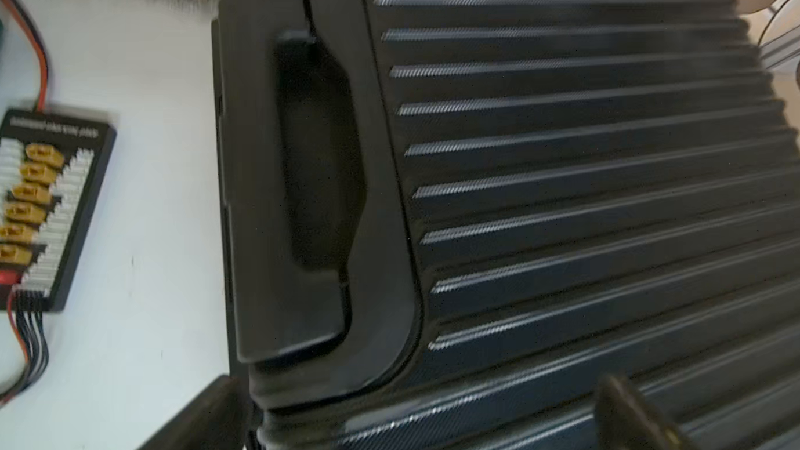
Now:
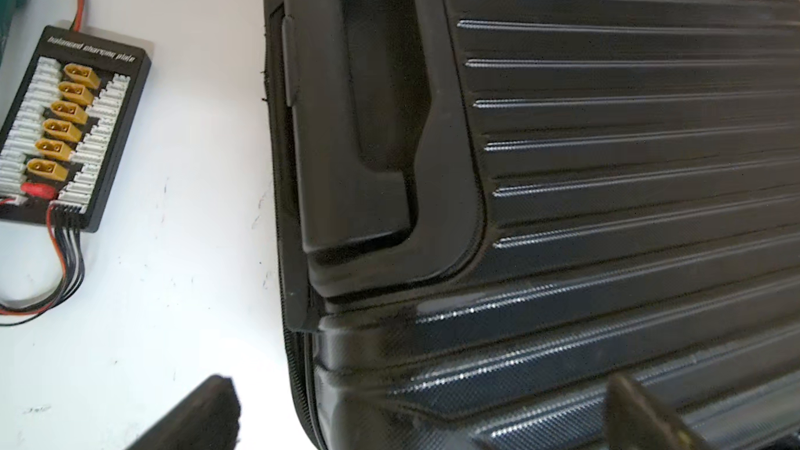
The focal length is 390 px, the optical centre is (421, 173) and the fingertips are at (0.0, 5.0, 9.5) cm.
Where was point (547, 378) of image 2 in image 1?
out of view
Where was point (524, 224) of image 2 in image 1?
[465, 318]
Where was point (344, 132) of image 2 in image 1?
[278, 233]
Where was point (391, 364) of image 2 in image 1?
out of view
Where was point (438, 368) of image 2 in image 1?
out of view
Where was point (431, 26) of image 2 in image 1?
[367, 118]
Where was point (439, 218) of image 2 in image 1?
[373, 321]
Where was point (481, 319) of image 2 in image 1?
[418, 428]
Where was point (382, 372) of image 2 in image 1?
out of view
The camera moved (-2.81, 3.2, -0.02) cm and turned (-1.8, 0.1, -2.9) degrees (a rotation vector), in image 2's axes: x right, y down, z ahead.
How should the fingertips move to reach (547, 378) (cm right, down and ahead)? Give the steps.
Same point in image 1: out of view, so can't triangulate
Depth ≈ 14.5 cm
Right of the camera ≈ 4.7 cm
Down from the camera ≈ 7.2 cm
Offset = (right, down, depth) - fingertips = (4.7, 7.2, 14.5) - (0.0, 5.0, 9.5) = (4.7, 2.2, 5.0) cm
Between the fingers? no
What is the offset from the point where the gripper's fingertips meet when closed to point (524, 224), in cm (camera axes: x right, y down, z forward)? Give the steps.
Same point in image 1: (465, 318)
Lens distortion: small
Without the rotation = (465, 318) rotated by (1.8, -0.1, 2.9) degrees = (457, 306)
Shift in y = 306 - 224 = 82 px
Pixels from centre = 306 - 173 = 133 px
Depth = (focal length × move down - pixels from centre × move ahead) / shift = (390 × 3.2 - 133 × (-0.02)) / 82 = (1248 - (-2.66)) / 82 = 1250.66 / 82 = 15.3 cm
Right of the camera = (x - centre x) × depth / focal length = (524 - 421) × 15.3 / 390 = 4.0 cm
Down from the camera = (y - centre y) × depth / focal length = (224 - 173) × 15.3 / 390 = 2.0 cm
Offset = (right, down, depth) - fingertips = (4.0, 2.0, 15.3) - (0.0, 5.0, 9.5) = (4.0, -3.0, 5.8) cm
Between the fingers? no
